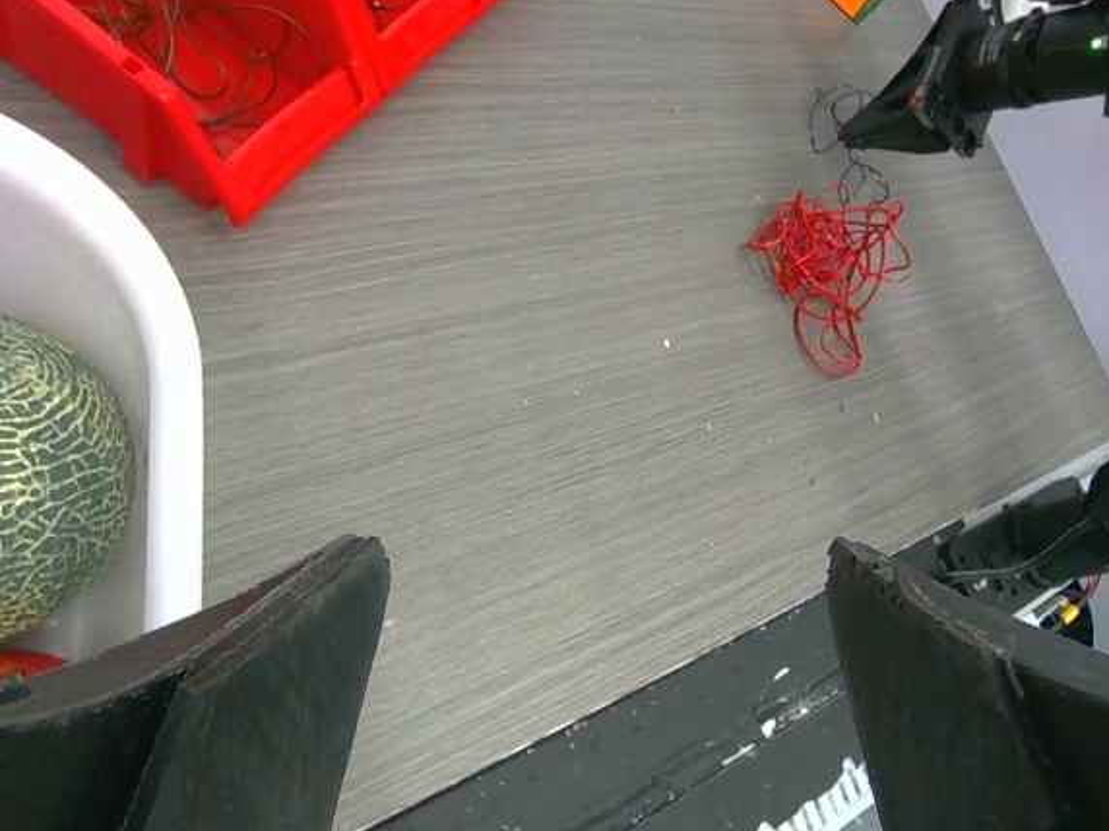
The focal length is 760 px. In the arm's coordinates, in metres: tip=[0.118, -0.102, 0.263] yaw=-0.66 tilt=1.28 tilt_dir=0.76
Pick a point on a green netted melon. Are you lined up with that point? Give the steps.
Green netted melon: pixel (66, 440)
Spot straight below the gripper: (369, 670)
Offset right in the image ≈ -0.119 m
Offset up in the image ≈ 0.056 m
Image right, in the arm's axes = (cos(yaw), sin(yaw)) = (cos(-0.66), sin(-0.66)) = (0.790, -0.613)
Image up, in the arm's axes = (-sin(yaw), cos(yaw)) = (0.613, 0.790)
Move = offset right × image right + offset up × image up = -0.119 × (0.790, -0.613) + 0.056 × (0.613, 0.790) = (-0.060, 0.117) m
Target = tip + move = (0.118, -0.102) + (-0.060, 0.117) = (0.058, 0.015) m
Length of the move = √((-0.060)² + 0.117²) = 0.131 m
Lined up (within 0.02 m)? 0.131 ≥ 0.02, so no
